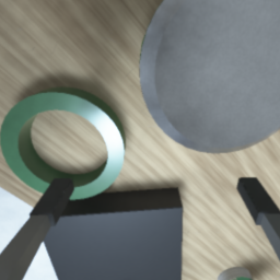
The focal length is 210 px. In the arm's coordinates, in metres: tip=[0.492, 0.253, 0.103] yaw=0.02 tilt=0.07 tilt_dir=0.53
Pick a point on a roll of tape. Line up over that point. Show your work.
Roll of tape: at (35, 165)
Spot straight below the gripper: (149, 125)
Gap right in the image ≈ -0.109 m
Gap up in the image ≈ -0.033 m
Image right, in the arm's axes = (cos(yaw), sin(yaw)) = (cos(0.02), sin(0.02)) = (1.000, 0.020)
Image up, in the arm's axes = (-sin(yaw), cos(yaw)) = (-0.020, 1.000)
Move = gap right × image right + gap up × image up = -0.109 × (1.000, 0.020) + (-0.033) × (-0.020, 1.000) = (-0.108, -0.035) m
Target = tip + move = (0.492, 0.253) + (-0.108, -0.035) = (0.384, 0.218) m
Distance to move = √((-0.108)² + (-0.035)²) = 0.114 m
Already lined up (within 0.02 m)? 0.114 ≥ 0.02, so no
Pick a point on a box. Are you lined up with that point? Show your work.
Box: at (120, 256)
Spot straight below the gripper: (149, 125)
Gap right in the image ≈ -0.036 m
Gap up in the image ≈ -0.139 m
Image right, in the arm's axes = (cos(yaw), sin(yaw)) = (cos(0.02), sin(0.02)) = (1.000, 0.020)
Image up, in the arm's axes = (-sin(yaw), cos(yaw)) = (-0.020, 1.000)
Move = gap right × image right + gap up × image up = -0.036 × (1.000, 0.020) + (-0.139) × (-0.020, 1.000) = (-0.033, -0.140) m
Target = tip + move = (0.492, 0.253) + (-0.033, -0.140) = (0.459, 0.113) m
Distance to move = √((-0.033)² + (-0.140)²) = 0.144 m
Lined up (within 0.02 m)? 0.144 ≥ 0.02, so no
